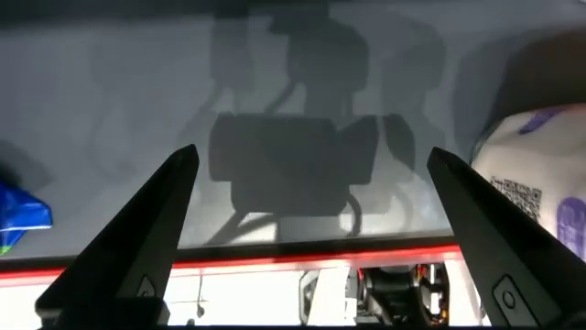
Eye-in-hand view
Assess if the point at (x=15, y=122) is at a larger distance from the camera than the point at (x=565, y=122). Answer: Yes
The point at (x=293, y=115): less than 40 cm from camera? Answer: Yes
What is the depth value of the point at (x=486, y=168)? Reply in plain English. Answer: That's 15.6 cm.
From the camera, how far is the point at (x=449, y=13)? Reply in plain English. Answer: It's 16.6 cm away.
Distance of the point at (x=111, y=178) from the lens? Reply in plain English. Answer: Around 17.3 cm.
The point at (x=184, y=267) is how far from the camera? Reply in plain English. Answer: Around 17.7 cm.
how far is the point at (x=486, y=168) from the point at (x=449, y=13) in real life
Reply in plain English. Answer: Best guess: 8.8 cm.
